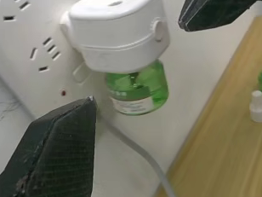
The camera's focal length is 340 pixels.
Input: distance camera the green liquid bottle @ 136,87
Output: It's roughly 226 mm from the lens.
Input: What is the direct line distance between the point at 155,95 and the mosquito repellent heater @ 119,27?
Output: Close to 58 mm.
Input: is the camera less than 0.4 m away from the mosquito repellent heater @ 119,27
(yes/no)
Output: Yes
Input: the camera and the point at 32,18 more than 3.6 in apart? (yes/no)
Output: Yes
